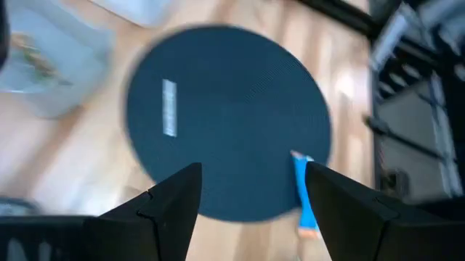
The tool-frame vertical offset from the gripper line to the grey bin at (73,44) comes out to 61 millimetres up.
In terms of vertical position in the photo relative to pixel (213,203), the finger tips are further up.
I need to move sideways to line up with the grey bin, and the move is 264 millimetres left.
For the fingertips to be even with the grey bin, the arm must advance 295 millimetres.
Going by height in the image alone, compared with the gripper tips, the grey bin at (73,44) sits higher.
